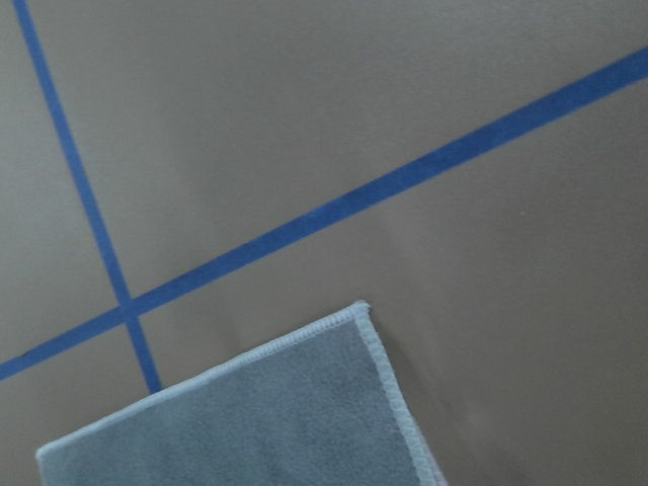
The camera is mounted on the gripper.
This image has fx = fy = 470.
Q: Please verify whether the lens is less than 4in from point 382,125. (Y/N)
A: N
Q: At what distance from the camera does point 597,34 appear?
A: ~6.8in
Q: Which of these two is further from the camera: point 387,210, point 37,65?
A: point 37,65
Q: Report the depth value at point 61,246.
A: ~11.0in
